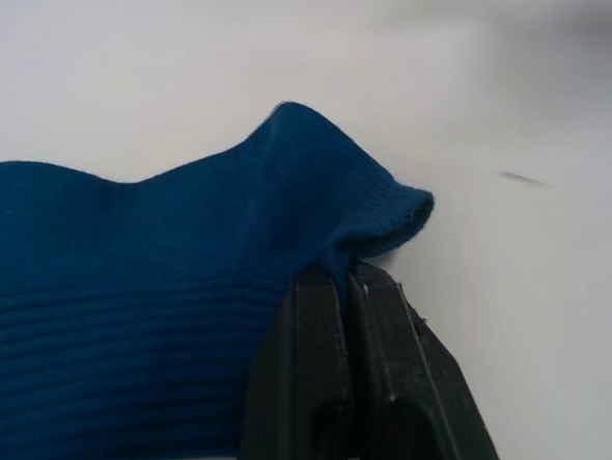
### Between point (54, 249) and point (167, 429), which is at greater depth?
It would be point (54, 249).

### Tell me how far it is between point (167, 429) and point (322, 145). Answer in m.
Somewhere around 0.076 meters.

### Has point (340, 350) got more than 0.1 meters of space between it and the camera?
no

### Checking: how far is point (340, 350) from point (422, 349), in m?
About 0.013 meters apart.

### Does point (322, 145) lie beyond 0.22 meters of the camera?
no

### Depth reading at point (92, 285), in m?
0.093 meters.

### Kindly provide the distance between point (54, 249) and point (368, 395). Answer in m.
Around 0.083 meters, point to point.

